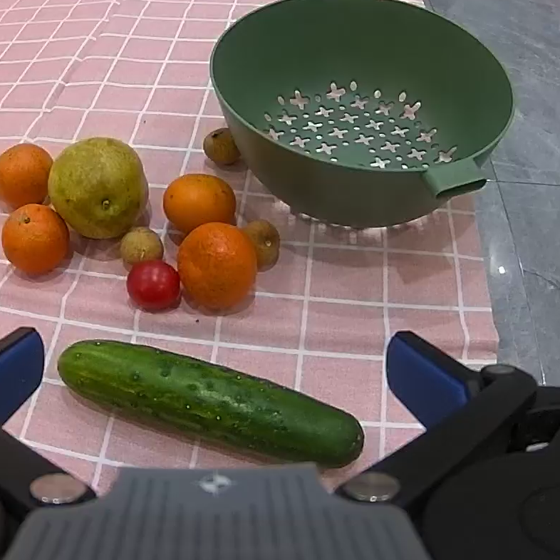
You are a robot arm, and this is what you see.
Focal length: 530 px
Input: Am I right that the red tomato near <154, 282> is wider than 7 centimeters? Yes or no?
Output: No.
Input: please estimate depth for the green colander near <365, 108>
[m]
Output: 0.413 meters.
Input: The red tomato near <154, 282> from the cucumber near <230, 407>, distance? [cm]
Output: 9.2 centimeters.
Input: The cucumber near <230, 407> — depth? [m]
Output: 0.230 meters.
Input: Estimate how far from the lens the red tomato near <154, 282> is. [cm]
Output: 29.7 centimeters.
